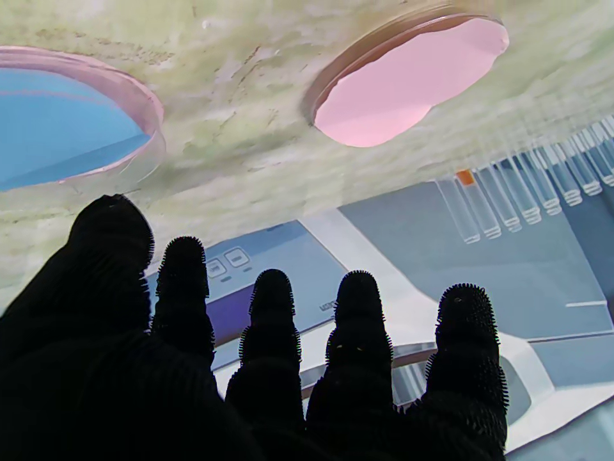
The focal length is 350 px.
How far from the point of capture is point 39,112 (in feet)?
0.344

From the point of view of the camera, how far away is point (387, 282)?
54.6 centimetres

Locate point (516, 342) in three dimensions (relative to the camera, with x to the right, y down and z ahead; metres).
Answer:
(0.299, 0.161, 0.543)

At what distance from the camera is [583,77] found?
27.6 cm

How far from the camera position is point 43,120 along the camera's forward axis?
10.9 cm

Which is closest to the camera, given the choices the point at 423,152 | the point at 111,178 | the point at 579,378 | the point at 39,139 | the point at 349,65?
the point at 39,139

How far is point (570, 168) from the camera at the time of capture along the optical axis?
24.84 inches

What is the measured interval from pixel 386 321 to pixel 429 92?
1.315ft

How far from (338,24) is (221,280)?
44.7 cm

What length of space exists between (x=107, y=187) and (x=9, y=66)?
0.101m

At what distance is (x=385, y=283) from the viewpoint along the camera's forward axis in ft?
1.789

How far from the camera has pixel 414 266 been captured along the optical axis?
55.9 cm

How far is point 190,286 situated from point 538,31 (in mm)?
201

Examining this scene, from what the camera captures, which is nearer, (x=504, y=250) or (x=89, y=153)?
(x=89, y=153)

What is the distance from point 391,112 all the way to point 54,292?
18.0 cm

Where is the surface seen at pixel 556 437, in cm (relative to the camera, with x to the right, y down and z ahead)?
(33.5, 28.1, 51.3)

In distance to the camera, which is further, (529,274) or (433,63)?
(529,274)

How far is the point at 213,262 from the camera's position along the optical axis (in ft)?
1.721

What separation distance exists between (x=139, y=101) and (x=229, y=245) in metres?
0.424

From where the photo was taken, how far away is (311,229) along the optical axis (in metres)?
0.555

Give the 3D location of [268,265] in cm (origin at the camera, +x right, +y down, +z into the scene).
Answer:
(-6.0, 5.3, 53.3)

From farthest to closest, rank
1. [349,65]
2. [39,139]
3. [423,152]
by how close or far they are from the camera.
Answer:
[423,152], [349,65], [39,139]

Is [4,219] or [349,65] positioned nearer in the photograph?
[349,65]
